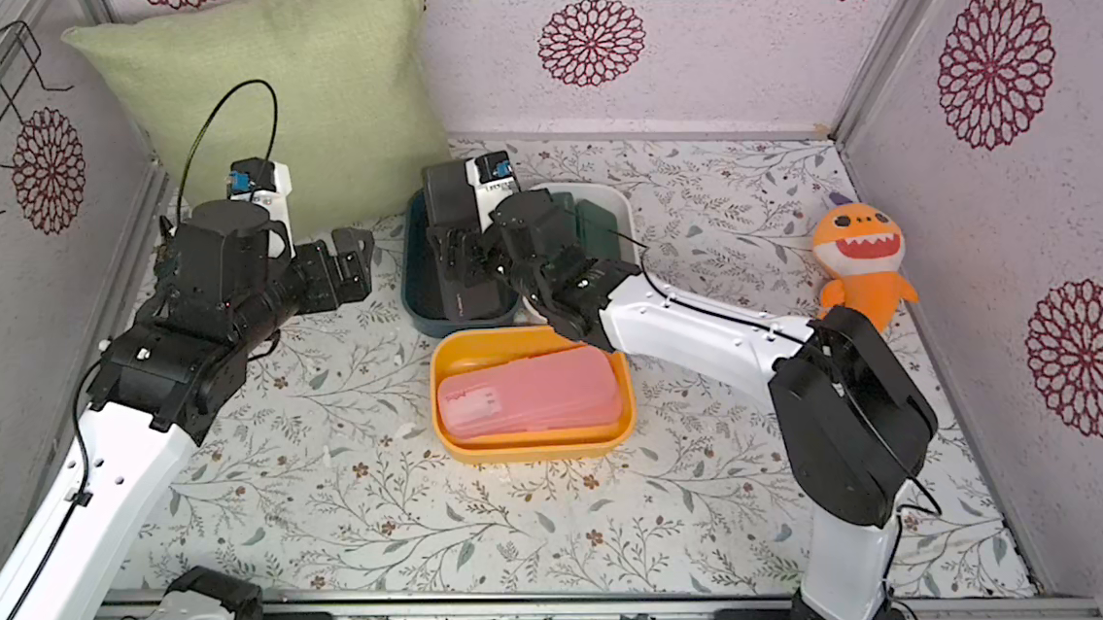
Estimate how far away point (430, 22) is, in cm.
112.8
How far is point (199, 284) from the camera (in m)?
0.522
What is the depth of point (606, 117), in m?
1.272
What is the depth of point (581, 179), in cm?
118.9
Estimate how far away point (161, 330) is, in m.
0.522
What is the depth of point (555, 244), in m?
0.687
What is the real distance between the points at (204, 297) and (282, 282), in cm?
9.8
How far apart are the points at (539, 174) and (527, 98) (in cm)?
14.1
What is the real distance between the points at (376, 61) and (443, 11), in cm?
26.0
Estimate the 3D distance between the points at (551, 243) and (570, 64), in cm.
57.8
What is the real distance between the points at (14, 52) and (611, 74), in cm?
85.0
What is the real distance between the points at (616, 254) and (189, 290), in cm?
67.8
